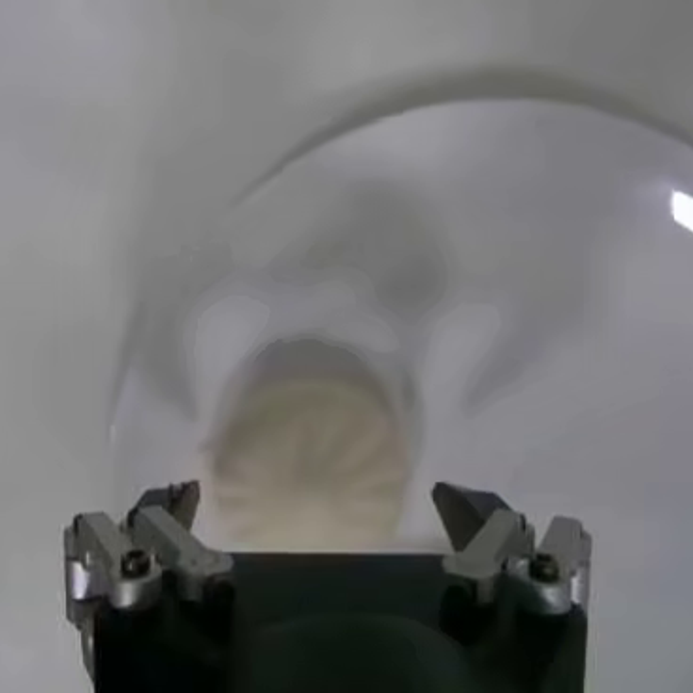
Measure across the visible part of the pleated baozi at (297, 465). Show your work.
True size ≈ 8.1 cm
Opposite edges: (213, 465), (407, 465)
Size in the image = 407 - 213 = 194 px
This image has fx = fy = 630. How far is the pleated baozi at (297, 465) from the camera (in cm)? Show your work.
Depth = focal length * true size / size in the image = 630 * 8.1 / 194 = 26.3 cm
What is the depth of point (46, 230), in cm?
26.8
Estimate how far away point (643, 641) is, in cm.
27.2
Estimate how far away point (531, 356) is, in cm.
26.4
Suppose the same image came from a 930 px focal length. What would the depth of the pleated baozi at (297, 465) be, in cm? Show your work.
Depth = focal length * true size / size in the image = 930 * 8.1 / 194 = 38.8 cm
